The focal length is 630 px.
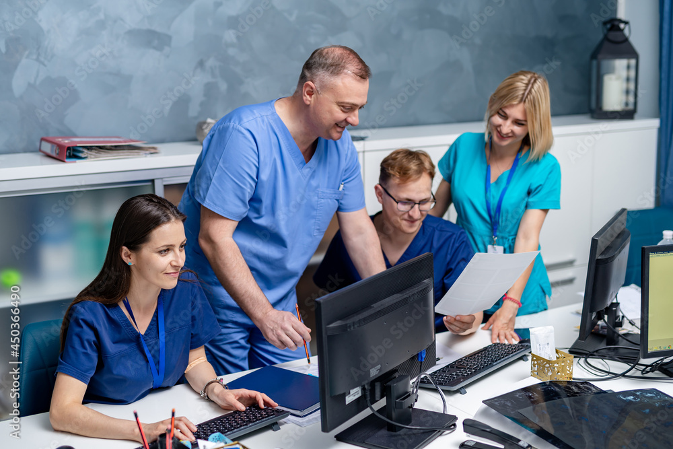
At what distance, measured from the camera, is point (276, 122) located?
1.86m

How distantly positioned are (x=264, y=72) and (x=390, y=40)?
692 mm

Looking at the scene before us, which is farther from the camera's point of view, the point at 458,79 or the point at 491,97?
the point at 458,79

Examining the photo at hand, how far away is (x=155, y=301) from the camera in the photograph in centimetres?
165

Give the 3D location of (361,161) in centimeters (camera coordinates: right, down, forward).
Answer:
(11, -27, 271)

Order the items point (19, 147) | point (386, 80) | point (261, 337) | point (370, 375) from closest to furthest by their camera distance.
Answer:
point (370, 375) < point (261, 337) < point (19, 147) < point (386, 80)

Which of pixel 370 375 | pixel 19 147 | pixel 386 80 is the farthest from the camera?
pixel 386 80

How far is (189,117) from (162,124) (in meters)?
0.12

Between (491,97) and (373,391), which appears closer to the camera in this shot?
(373,391)

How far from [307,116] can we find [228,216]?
37 cm

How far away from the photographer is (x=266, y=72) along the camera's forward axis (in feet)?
9.18

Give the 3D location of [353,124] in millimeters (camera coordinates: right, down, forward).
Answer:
(49, -285, 1784)

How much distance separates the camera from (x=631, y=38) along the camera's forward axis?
3.61 m

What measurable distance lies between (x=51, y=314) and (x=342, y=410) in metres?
1.43

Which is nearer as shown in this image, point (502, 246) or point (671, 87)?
point (502, 246)

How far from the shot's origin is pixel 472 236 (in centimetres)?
236

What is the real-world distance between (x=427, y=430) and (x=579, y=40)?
2938 mm

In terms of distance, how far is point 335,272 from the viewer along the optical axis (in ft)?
7.68

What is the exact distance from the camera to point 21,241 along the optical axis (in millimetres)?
2186

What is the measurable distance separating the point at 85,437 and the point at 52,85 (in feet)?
4.93

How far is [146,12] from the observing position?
2.50m

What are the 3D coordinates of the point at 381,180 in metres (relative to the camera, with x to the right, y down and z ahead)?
(0.16, -0.15, 2.19)

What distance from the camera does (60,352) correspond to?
152 centimetres
